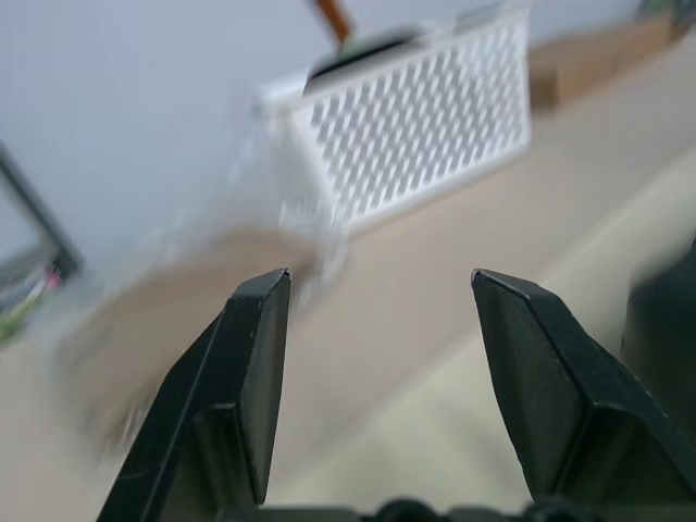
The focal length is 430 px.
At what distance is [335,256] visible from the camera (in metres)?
0.323

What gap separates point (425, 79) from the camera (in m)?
0.358

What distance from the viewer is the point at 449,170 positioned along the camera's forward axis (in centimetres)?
39.5

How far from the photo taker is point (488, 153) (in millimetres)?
403

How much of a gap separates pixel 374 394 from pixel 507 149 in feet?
0.962

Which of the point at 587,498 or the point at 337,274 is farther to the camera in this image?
the point at 337,274

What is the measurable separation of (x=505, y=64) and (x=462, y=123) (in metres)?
0.064

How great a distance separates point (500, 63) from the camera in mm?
376

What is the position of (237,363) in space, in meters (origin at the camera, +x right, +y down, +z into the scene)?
(-0.016, 0.015, 0.064)

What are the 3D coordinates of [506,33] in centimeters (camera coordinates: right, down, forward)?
(13.8, -19.9, 36.8)

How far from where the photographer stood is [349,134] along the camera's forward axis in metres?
0.354

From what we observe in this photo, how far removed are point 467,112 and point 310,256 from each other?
0.197 meters

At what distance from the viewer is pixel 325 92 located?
0.336 metres

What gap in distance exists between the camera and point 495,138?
0.400m

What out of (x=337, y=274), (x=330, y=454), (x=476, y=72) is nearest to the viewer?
(x=330, y=454)

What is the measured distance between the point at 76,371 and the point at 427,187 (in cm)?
31.0

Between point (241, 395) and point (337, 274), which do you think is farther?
point (337, 274)

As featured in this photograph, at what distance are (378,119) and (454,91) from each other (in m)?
0.073

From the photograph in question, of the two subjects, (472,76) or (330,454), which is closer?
(330,454)

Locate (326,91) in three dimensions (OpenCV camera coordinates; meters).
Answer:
(-0.016, -0.134, 0.337)

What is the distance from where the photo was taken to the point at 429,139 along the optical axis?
1.242ft

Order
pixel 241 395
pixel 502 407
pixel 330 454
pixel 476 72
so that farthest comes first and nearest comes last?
pixel 476 72
pixel 330 454
pixel 502 407
pixel 241 395

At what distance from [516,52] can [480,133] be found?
75 millimetres
